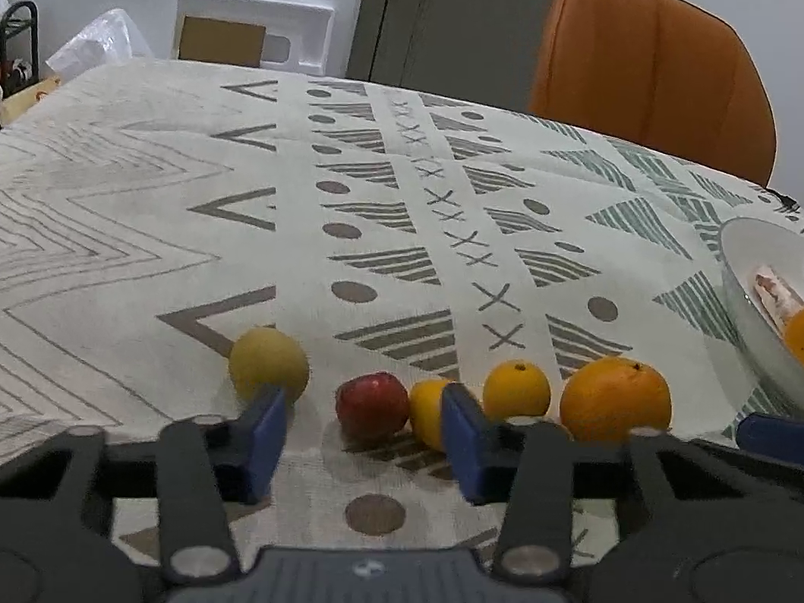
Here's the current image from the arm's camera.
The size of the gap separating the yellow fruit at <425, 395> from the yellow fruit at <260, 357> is 3.4 cm.
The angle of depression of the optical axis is 39 deg.
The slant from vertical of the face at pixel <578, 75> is 24 deg.
